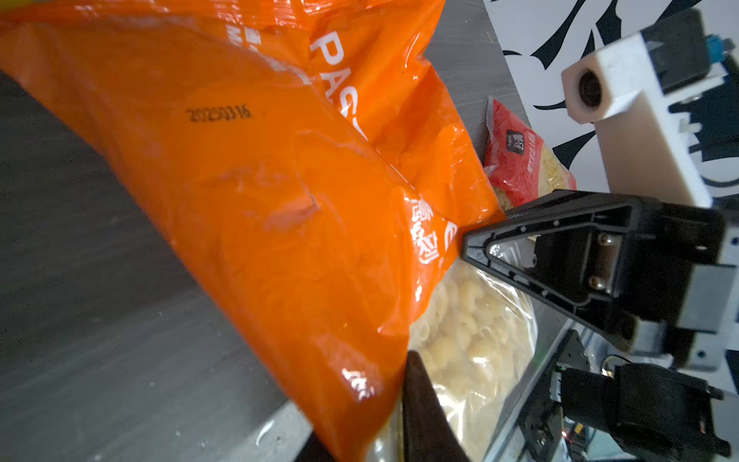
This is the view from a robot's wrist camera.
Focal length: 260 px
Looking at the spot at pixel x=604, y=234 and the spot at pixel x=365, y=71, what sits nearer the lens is the spot at pixel x=604, y=234.
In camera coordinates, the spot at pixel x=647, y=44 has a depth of 120 mm.
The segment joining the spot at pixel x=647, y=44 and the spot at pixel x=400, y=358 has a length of 171 mm.
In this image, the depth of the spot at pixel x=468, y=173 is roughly 163 mm.
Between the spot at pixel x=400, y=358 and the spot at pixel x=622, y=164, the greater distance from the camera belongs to the spot at pixel x=622, y=164.
